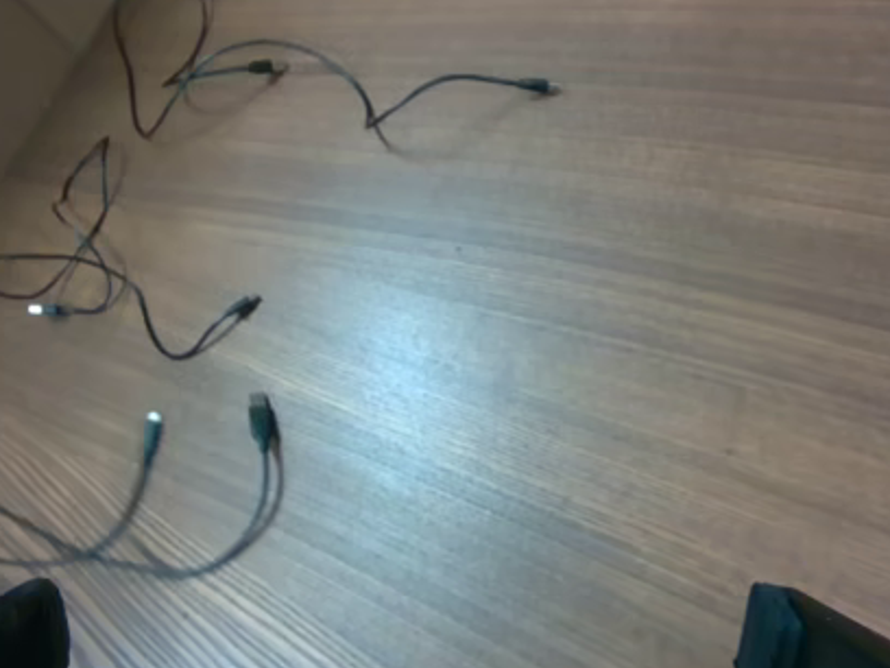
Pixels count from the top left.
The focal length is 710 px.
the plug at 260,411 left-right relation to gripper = Left.
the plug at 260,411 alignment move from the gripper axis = 11.5 cm left / 17.7 cm down.
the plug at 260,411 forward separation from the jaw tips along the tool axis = 38.0 cm.
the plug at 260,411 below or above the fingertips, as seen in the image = Above.
